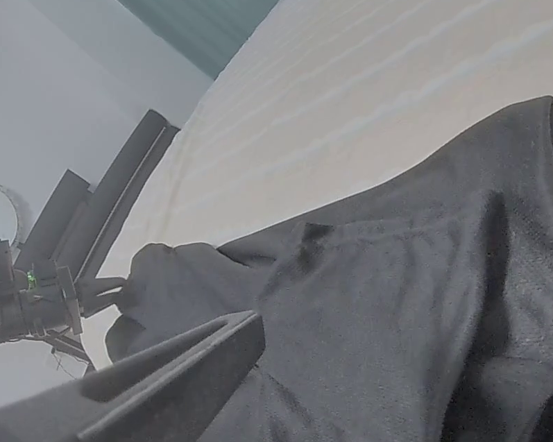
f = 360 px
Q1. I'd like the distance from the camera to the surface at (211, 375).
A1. About 0.088 meters.

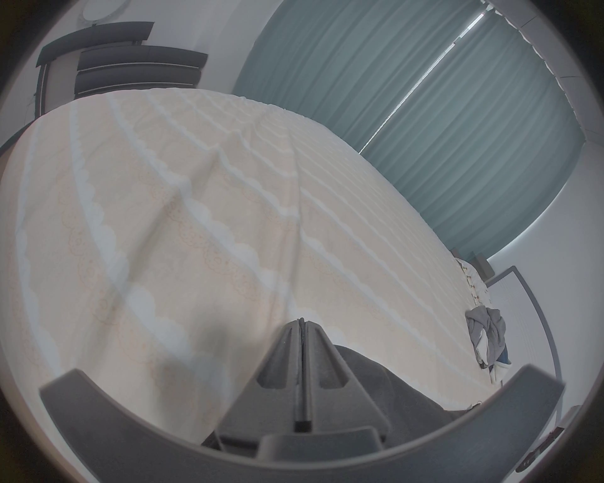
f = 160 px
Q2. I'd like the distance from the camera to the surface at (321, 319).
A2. About 0.130 meters.

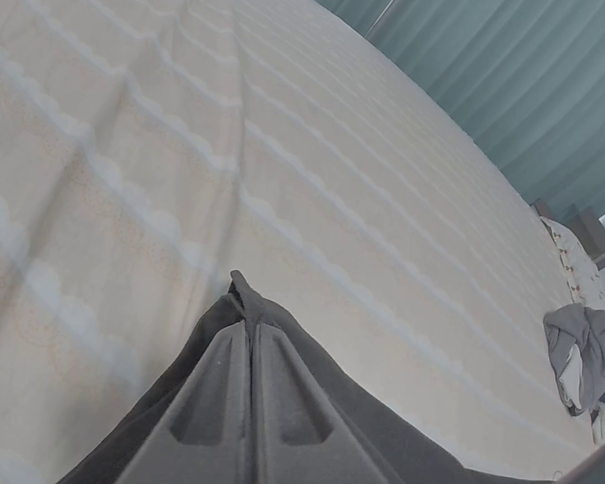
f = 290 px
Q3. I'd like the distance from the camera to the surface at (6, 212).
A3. About 0.109 meters.

